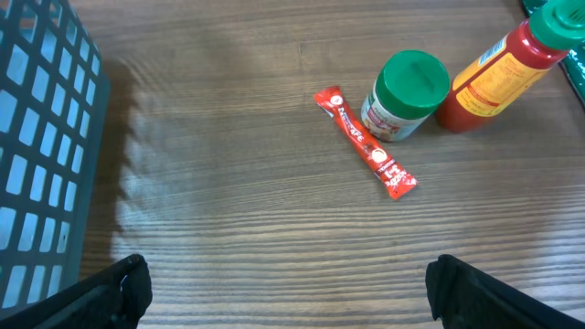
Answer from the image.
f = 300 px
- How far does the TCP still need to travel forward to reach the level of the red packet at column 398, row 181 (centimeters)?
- Something like 21.3 centimeters.
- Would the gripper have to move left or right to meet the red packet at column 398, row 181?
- Right.
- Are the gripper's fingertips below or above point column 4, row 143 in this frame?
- In the frame, the gripper's fingertips are below point column 4, row 143.
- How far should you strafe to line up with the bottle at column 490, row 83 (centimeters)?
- 18.8 centimeters to the right.
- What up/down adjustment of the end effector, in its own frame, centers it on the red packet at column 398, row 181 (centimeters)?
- The up/down offset of the red packet at column 398, row 181 from the tool axis, in the gripper's own frame, is 8.6 centimeters down.
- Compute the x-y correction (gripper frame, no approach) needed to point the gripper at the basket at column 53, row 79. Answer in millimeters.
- The alignment correction needed for the basket at column 53, row 79 in the end effector's frame is 197 millimeters to the left and 30 millimeters up.
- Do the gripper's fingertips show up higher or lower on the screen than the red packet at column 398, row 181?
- The gripper's fingertips are lower in the frame.
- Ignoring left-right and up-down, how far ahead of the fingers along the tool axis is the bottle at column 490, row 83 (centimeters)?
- Looks like 21.5 centimeters.
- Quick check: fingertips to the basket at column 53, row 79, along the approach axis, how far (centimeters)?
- Something like 17.7 centimeters.
